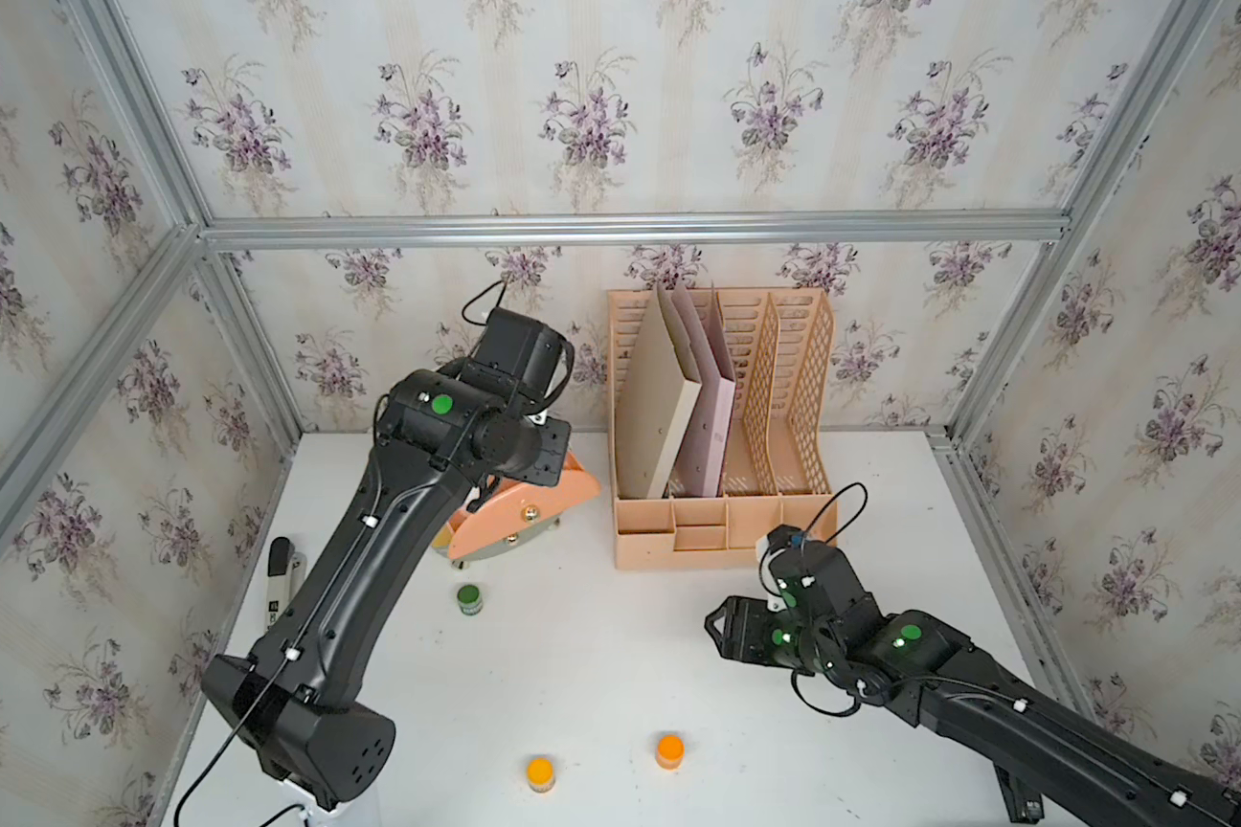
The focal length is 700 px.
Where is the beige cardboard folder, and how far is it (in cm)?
(646, 434), 105.0 cm
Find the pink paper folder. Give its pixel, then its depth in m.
(699, 471), 1.020 m
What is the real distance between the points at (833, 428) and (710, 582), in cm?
43.8
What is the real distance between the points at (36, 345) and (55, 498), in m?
0.158
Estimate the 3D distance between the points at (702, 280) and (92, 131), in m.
0.774
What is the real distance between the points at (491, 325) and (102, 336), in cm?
52.5
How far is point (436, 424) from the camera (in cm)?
48.9
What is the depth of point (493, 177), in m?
0.944
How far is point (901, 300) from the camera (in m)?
1.094
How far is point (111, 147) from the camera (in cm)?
81.3
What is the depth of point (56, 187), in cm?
73.9
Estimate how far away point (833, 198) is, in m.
0.967
